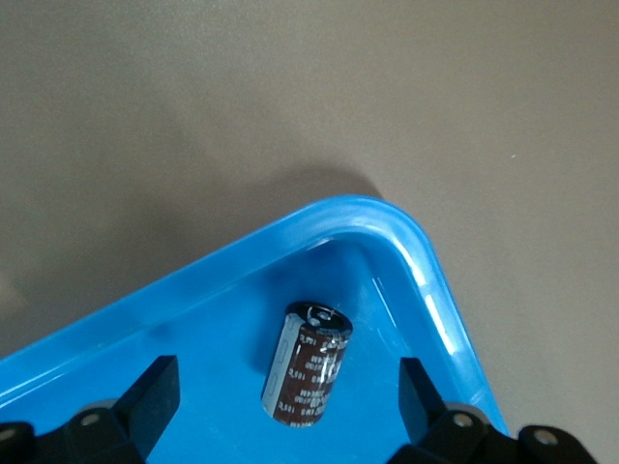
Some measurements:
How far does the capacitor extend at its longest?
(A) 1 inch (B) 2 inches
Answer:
B
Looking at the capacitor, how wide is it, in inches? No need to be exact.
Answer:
1 inch.
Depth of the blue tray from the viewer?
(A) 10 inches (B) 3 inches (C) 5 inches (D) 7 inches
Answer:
D
